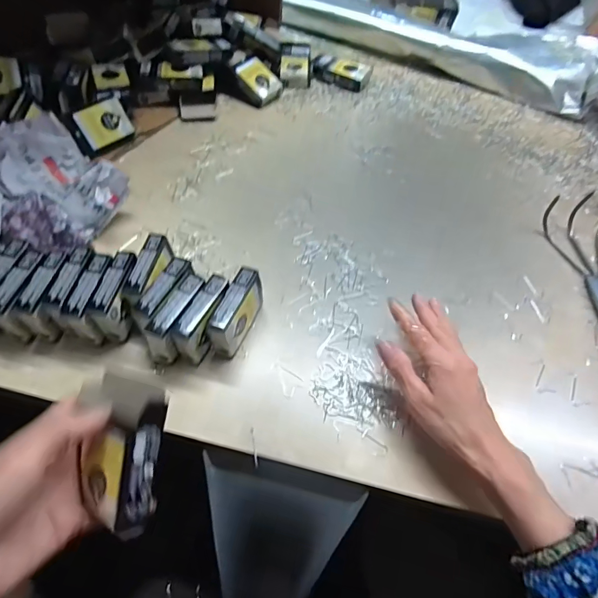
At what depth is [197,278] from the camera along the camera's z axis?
1.299ft

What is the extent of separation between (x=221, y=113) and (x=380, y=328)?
1.389 feet

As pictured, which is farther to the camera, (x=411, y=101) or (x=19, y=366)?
(x=411, y=101)

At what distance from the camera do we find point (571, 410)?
0.398 m

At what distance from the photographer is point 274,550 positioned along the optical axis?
15.03 inches

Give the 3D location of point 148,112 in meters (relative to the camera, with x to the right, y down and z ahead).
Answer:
(-0.222, -0.276, 0.613)

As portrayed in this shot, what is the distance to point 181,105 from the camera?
61.9 cm

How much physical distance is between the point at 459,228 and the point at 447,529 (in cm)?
73.7

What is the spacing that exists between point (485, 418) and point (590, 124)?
0.594 m

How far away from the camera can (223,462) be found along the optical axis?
38.3 centimetres

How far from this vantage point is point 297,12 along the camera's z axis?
749 millimetres

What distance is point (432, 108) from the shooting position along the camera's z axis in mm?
674

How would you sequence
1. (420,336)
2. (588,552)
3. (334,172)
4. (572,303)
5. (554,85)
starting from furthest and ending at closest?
(554,85) > (334,172) > (572,303) > (420,336) > (588,552)

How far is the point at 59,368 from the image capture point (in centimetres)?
38.7

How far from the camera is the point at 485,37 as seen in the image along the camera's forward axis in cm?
72.3

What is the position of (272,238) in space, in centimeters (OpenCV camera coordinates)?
(-3.2, -7.4, 50.5)

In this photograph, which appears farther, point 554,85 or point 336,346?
point 554,85

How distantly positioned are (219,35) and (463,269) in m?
0.514

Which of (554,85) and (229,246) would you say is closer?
(229,246)

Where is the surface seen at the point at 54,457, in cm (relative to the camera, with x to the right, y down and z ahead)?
(-15.1, 9.8, 25.6)

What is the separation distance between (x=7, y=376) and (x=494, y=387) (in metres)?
0.465

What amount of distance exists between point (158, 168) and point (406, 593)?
3.177 ft

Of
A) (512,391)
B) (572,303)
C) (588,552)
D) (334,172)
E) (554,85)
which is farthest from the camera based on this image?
(554,85)
